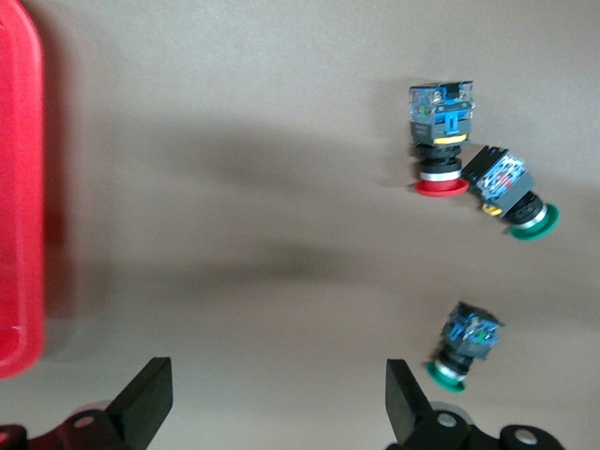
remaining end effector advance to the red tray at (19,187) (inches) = 2.4
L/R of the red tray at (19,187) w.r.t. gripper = left
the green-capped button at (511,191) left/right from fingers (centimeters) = 17.0 right
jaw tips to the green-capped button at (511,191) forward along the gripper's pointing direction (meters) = 0.120
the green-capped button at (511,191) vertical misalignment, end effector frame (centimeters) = 8.1 up
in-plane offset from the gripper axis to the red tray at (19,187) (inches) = 6.4 left, 3.2 up
